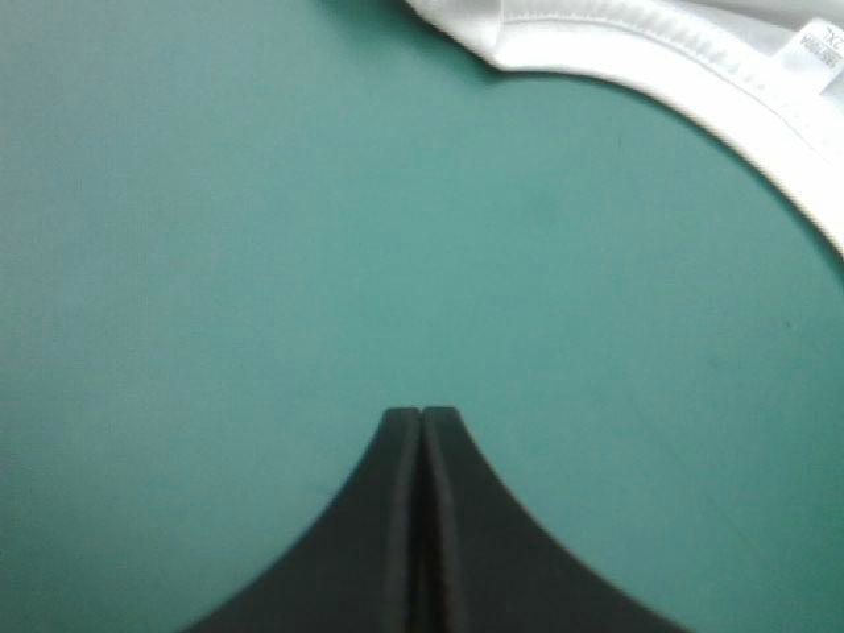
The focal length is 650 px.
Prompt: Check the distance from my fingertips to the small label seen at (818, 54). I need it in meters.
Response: 0.150

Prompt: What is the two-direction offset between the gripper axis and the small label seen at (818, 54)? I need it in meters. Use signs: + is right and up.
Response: (0.106, 0.067)

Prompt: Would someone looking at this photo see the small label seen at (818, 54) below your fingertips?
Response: no

